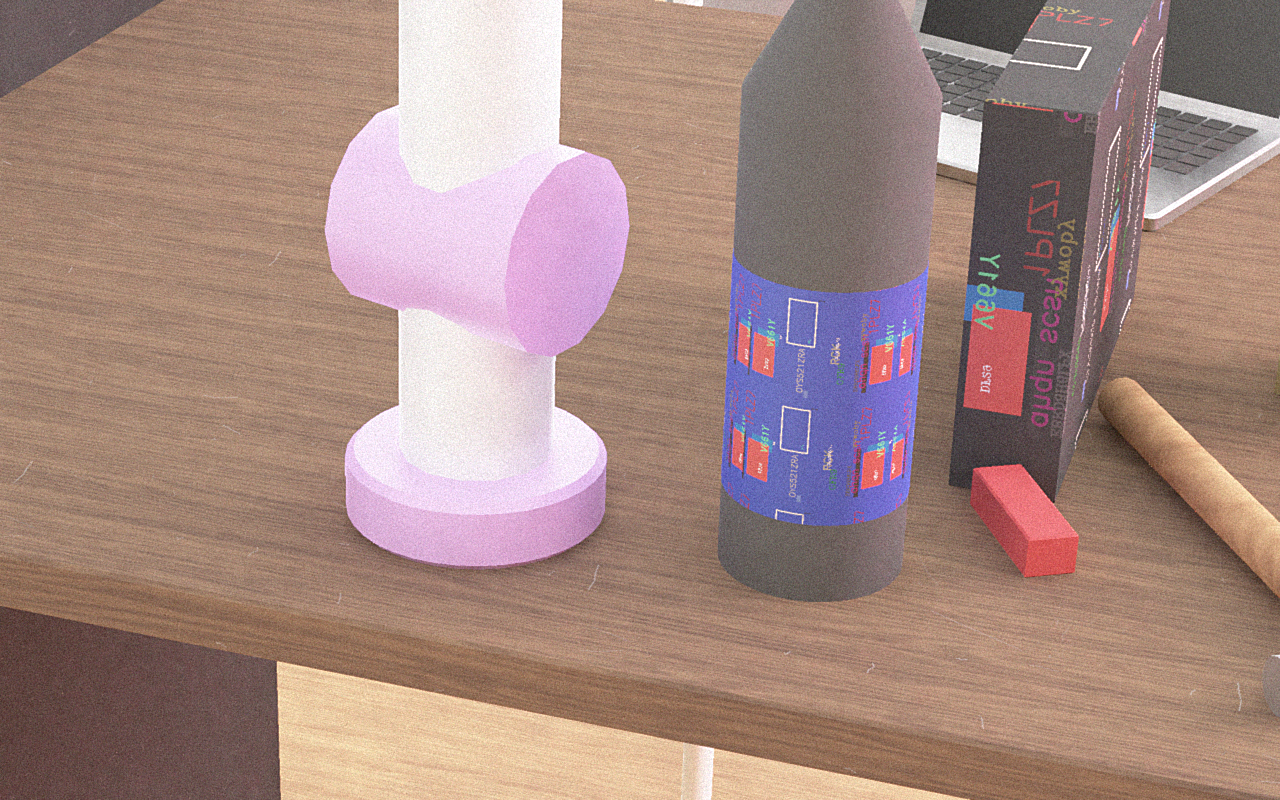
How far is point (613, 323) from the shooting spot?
150.7 cm

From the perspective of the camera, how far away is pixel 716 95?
6.131ft

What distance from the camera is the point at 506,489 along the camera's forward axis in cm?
124.4

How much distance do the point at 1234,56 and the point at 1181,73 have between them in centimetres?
3.9

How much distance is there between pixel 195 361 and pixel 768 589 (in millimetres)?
382

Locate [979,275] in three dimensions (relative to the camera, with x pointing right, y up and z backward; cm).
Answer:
(16.4, 6.0, -128.8)

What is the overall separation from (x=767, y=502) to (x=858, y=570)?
0.054 meters

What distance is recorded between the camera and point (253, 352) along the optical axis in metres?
1.456

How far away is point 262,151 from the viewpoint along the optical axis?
173.8 centimetres

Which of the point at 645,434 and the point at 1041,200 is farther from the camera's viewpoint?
the point at 645,434

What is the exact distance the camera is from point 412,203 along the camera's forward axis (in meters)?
1.197

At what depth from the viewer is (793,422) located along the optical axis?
1.192m

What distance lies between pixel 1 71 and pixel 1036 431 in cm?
83.6

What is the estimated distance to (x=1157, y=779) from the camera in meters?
1.107

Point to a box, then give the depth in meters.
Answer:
(1055, 232), 1.267 meters

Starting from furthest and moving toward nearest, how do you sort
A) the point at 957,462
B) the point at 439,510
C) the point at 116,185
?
the point at 116,185, the point at 957,462, the point at 439,510

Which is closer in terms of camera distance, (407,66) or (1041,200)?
(407,66)

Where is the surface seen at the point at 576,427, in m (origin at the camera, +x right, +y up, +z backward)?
(-0.031, -0.013, -1.306)
